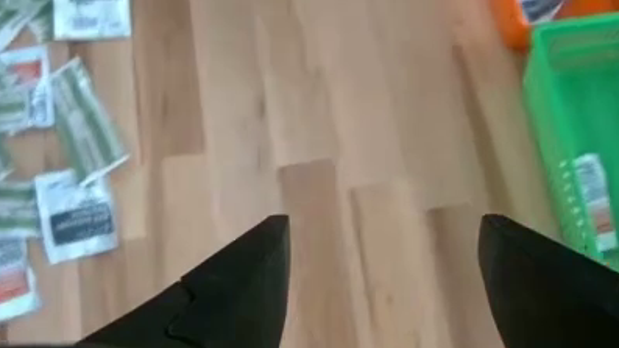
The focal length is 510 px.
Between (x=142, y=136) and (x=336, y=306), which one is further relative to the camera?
(x=142, y=136)

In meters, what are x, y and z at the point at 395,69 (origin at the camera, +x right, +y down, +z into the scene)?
(0.060, -0.073, 0.347)

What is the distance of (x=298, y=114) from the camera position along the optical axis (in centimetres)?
34.3

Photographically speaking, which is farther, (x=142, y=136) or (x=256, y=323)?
(x=142, y=136)

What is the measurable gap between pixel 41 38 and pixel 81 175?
0.348 feet

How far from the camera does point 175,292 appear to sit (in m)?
0.073

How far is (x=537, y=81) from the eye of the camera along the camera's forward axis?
29.6 cm

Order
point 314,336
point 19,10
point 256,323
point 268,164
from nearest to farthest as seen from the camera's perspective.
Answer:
point 256,323 < point 314,336 < point 268,164 < point 19,10

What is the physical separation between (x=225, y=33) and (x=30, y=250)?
0.188 meters

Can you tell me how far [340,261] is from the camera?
12.74 inches

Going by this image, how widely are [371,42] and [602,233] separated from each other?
0.196m

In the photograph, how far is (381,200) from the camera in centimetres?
33.0

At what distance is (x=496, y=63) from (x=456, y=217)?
11.4cm

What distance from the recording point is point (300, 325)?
0.317 meters

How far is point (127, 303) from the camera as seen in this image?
0.324m

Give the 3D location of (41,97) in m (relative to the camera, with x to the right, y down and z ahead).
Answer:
(-0.180, -0.052, 0.349)

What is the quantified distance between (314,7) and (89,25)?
0.158 metres

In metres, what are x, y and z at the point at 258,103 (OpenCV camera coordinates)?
(-0.034, -0.048, 0.346)

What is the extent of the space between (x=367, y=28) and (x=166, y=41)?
0.142m

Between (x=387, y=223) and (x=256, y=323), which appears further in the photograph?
(x=387, y=223)

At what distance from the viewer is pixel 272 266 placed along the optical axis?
0.287 feet

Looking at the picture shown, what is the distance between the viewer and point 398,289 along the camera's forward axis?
0.319m

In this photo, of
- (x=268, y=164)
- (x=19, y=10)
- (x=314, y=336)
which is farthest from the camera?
(x=19, y=10)
